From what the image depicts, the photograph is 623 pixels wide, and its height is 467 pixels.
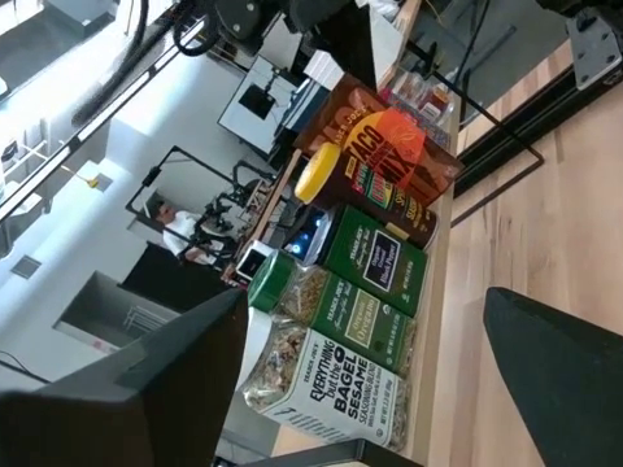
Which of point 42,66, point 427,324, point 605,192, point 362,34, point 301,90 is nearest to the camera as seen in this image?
point 427,324

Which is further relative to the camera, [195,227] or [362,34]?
[195,227]

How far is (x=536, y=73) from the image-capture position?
24.74 inches

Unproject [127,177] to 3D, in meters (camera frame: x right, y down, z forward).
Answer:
(-1.883, -0.581, 4.425)

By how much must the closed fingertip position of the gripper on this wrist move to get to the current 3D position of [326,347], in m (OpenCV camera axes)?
(-0.008, 0.043, 0.123)

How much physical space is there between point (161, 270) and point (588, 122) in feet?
13.35

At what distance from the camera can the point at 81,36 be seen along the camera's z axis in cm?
338.9

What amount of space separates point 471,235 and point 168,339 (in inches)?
21.15

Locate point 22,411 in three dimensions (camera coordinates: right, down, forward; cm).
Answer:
(-2.7, 1.7, 4.1)

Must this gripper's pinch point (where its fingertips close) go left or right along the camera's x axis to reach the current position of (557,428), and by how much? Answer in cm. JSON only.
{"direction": "right", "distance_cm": 3.0}

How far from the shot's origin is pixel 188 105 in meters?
4.86

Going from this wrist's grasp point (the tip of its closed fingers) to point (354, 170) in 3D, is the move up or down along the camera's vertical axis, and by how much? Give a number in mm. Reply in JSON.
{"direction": "up", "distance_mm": 67}

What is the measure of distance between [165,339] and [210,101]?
5.26 metres

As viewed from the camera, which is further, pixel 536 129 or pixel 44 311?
pixel 44 311

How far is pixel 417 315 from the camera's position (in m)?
0.28

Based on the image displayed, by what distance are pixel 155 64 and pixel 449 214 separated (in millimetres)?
4739

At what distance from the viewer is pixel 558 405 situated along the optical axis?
75mm

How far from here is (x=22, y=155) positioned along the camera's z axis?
3.65 m

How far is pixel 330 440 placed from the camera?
0.765ft

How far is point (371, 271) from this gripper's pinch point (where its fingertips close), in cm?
17.3

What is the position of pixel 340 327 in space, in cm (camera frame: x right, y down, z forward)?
(1.8, 5.5, 24.7)

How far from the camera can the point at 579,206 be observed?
409 mm

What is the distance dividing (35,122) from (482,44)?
3775 millimetres

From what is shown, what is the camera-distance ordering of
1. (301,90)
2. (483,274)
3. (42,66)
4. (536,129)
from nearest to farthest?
1. (483,274)
2. (536,129)
3. (301,90)
4. (42,66)

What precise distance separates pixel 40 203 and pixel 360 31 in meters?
4.56

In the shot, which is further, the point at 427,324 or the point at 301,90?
the point at 301,90

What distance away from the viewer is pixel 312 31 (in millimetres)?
333
